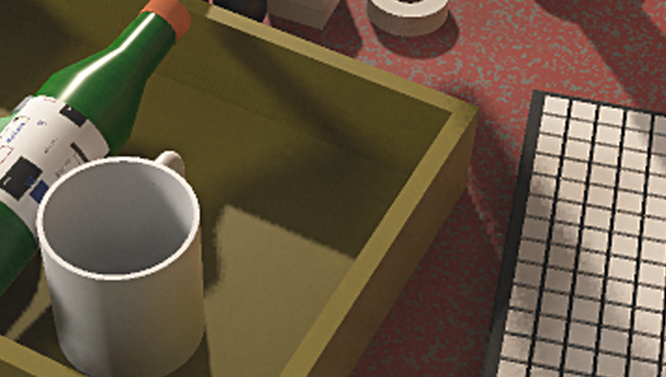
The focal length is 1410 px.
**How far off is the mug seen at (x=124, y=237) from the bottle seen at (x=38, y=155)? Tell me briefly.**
About 83 millimeters, straight-line.

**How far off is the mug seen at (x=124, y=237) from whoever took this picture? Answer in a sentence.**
I'd say 861 millimeters.

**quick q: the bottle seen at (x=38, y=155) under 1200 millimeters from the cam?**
yes

